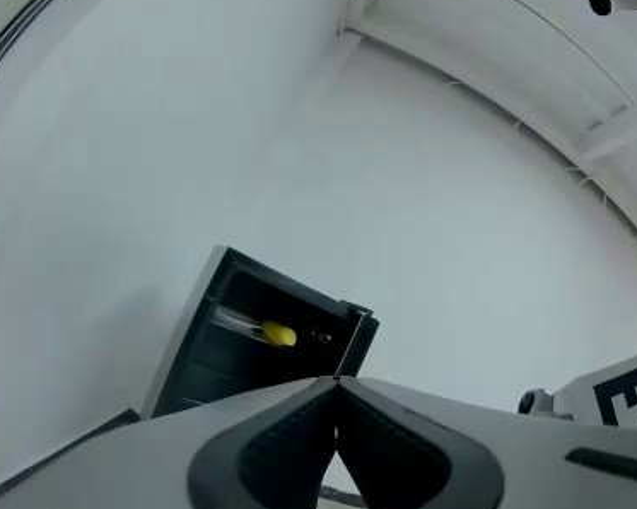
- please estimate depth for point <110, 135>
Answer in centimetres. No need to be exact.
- 49 cm.
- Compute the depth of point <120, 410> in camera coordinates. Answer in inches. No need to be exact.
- Estimated at 37 in.
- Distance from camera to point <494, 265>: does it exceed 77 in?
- No.
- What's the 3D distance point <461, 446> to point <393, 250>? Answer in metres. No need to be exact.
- It's about 1.32 m.
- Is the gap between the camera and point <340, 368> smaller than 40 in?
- Yes.
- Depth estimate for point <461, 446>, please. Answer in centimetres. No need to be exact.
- Looks like 5 cm.
